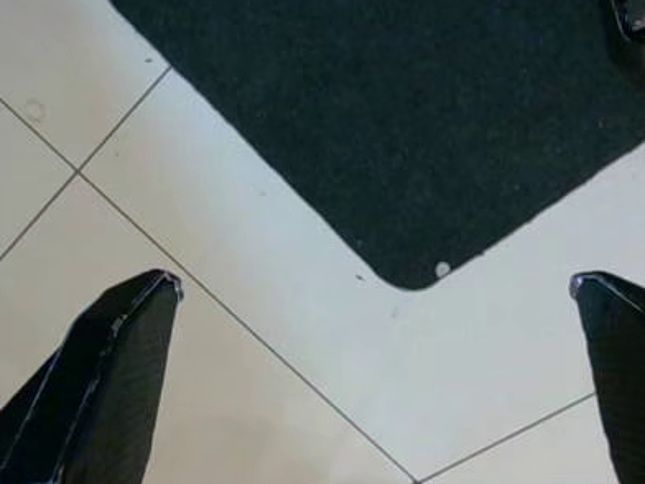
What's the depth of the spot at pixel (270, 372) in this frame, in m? 0.834 m.
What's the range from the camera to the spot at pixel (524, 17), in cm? 60.8 cm.
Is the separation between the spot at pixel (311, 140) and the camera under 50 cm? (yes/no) No.
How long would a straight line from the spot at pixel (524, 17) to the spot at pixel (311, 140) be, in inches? 9.7 in.
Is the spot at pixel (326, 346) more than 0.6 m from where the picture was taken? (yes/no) Yes.
